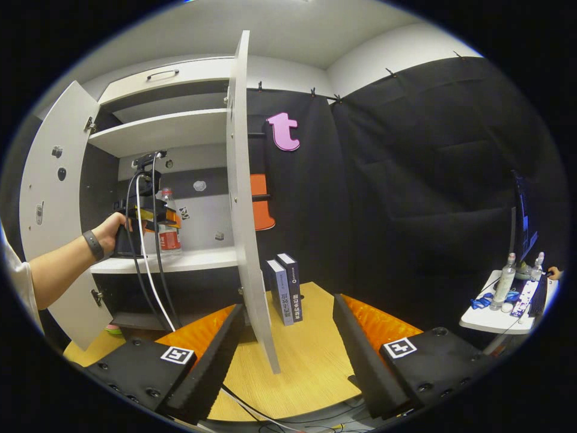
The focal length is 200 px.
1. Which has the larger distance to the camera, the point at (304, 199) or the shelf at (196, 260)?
It would be the point at (304, 199).
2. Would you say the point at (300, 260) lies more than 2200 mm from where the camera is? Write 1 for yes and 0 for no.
0
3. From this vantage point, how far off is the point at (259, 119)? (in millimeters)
The camera is 932 mm from the point at (259, 119).
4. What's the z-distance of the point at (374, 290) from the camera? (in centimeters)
Around 96.3 cm.
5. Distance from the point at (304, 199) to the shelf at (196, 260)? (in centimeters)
About 68.9 cm apart.
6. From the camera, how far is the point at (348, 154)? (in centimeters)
I'd estimate 106.6 cm.
